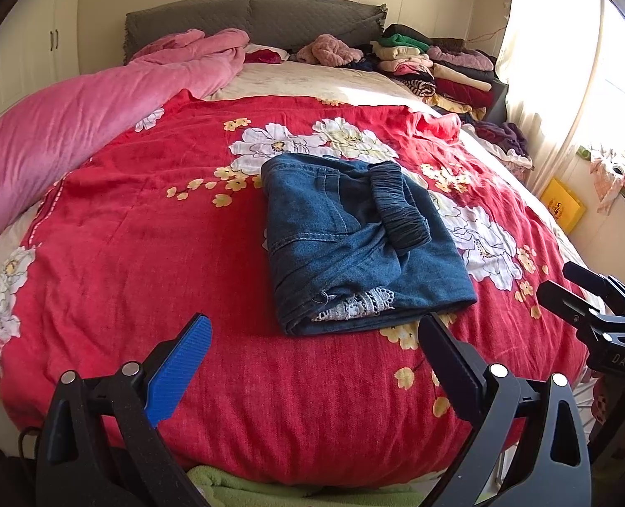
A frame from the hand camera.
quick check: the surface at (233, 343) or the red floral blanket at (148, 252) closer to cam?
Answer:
The surface at (233, 343) sits closer.
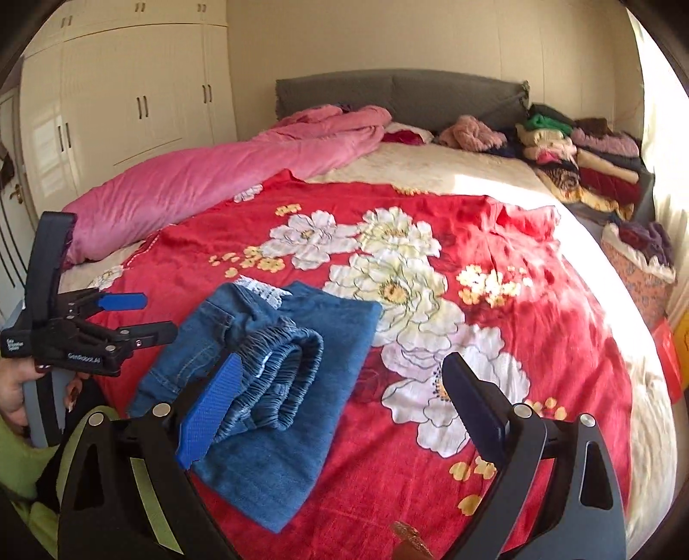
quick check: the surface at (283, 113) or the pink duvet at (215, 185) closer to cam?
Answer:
The pink duvet at (215, 185) sits closer.
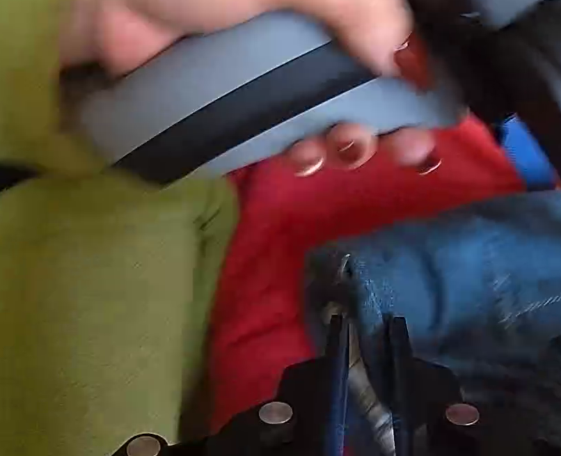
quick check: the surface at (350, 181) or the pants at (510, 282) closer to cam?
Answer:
The pants at (510, 282) sits closer.
